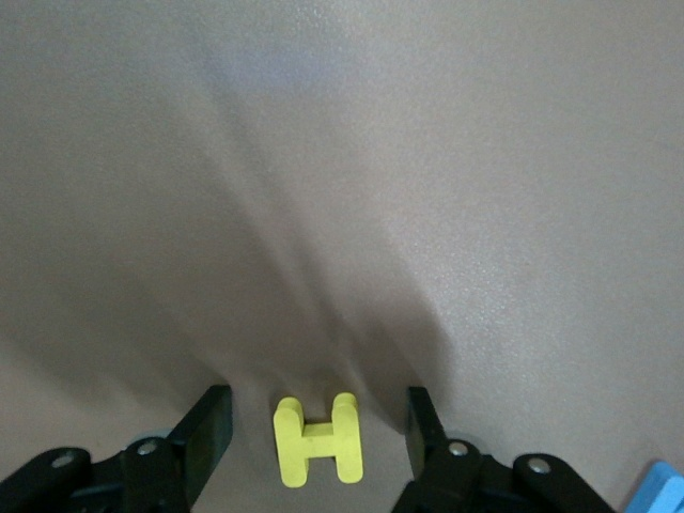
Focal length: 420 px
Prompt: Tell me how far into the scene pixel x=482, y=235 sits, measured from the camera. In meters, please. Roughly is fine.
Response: 0.14 m

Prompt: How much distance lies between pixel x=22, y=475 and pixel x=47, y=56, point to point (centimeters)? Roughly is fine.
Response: 12 cm

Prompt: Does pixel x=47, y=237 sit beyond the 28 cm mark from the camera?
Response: no

